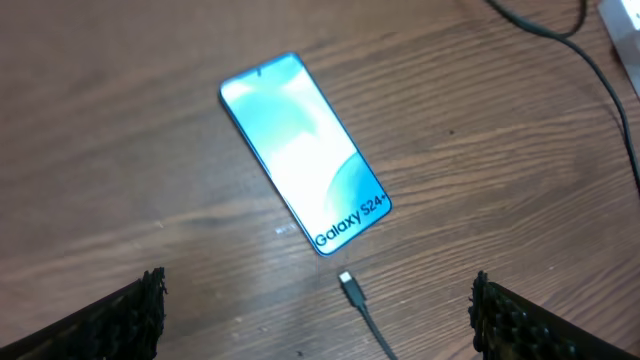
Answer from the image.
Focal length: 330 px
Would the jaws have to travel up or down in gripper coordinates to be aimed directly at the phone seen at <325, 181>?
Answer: Go down.
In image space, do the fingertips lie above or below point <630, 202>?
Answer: In the picture, the fingertips are below point <630, 202>.
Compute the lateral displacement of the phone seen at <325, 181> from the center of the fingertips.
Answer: Maybe 0.4 cm right.
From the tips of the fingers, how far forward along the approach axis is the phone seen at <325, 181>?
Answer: 16.2 cm.
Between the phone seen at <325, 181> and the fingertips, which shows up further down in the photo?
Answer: The fingertips are further down in the photo.
